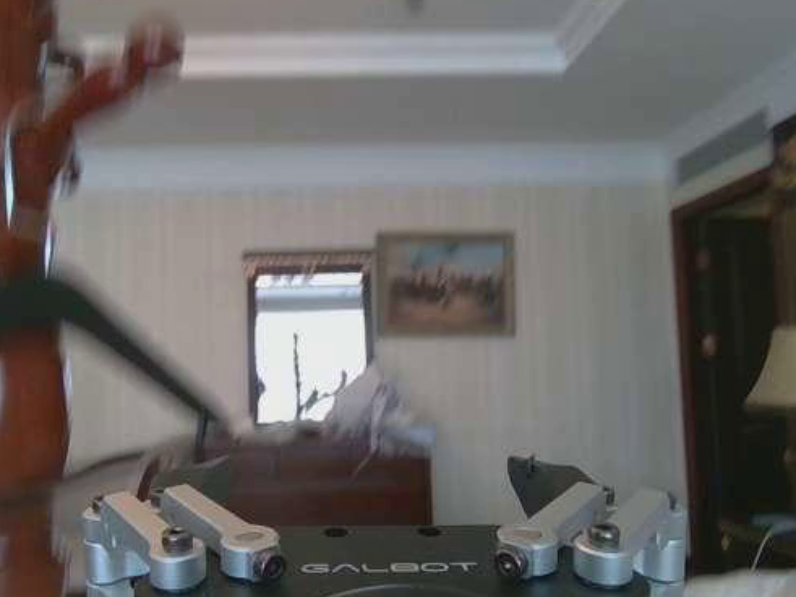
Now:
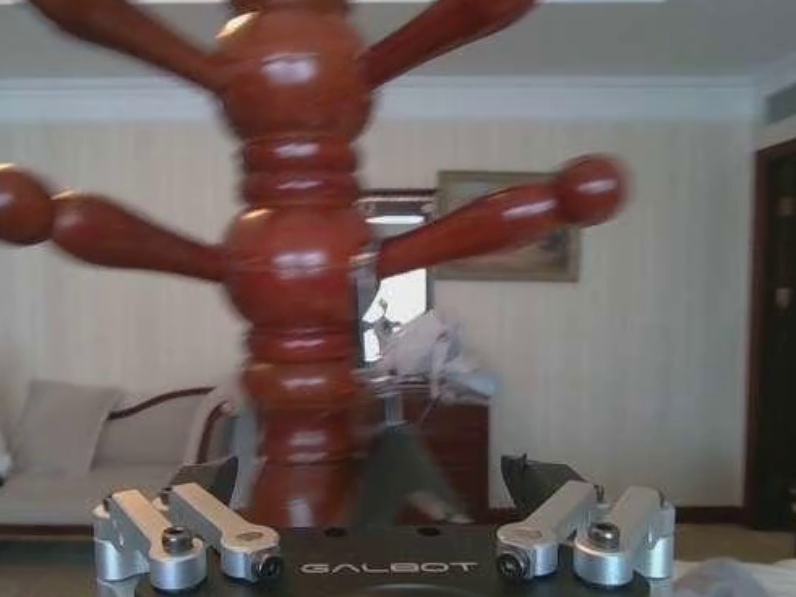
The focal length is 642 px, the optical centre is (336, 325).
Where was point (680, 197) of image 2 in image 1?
[606, 253]
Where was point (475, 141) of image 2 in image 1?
[410, 205]
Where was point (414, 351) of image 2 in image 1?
[354, 405]
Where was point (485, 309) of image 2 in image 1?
[426, 364]
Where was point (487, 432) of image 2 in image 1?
[429, 482]
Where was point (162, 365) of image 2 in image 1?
[107, 428]
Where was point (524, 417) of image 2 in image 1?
[470, 471]
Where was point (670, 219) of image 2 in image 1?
[598, 275]
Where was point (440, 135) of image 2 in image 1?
[376, 200]
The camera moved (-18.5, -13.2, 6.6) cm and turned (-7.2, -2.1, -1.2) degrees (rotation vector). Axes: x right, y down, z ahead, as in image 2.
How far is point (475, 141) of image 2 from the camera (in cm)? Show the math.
Match in image 1: (410, 205)
Lens distortion: small
Without the rotation = (410, 205) rotated by (7.2, 2.1, 1.2) degrees = (440, 120)
Disparity in x = 440 − 475 = -35 px
Pixels from centre = 440 − 336 = 104 px
Depth = (focal length × move right − pixels from centre × move ahead) / disparity = (642 × (-18.5) − 104 × 6.6) / (-35) = (-11877 − 686.4) / (-35) = -12563.4 / (-35) = 359.0 cm
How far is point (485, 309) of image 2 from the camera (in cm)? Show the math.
Match in image 1: (426, 364)
Lens distortion: small
Without the rotation = (426, 364) rotated by (7.2, 2.1, 1.2) degrees = (450, 285)
Disparity in x = 450 − 485 = -35 px
Pixels from centre = 450 − 336 = 114 px
Depth = (focal length × move right − pixels from centre × move ahead) / disparity = (642 × (-18.5) − 114 × 6.6) / (-35) = (-11877 − 752.4) / (-35) = -12629.4 / (-35) = 360.8 cm
